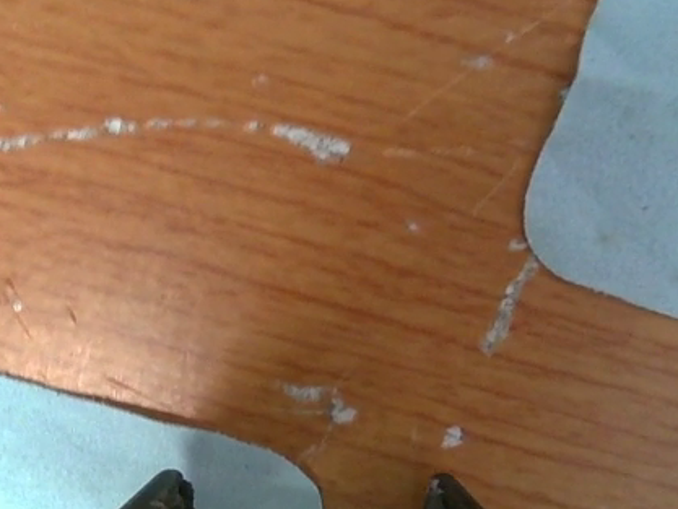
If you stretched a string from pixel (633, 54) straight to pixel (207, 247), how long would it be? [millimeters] 61mm
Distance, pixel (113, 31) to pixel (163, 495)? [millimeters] 62mm
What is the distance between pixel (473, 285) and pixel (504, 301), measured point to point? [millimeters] 5mm
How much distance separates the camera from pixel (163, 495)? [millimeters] 80mm
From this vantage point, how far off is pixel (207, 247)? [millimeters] 89mm
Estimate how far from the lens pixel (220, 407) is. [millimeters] 94mm
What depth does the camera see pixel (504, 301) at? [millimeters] 89mm
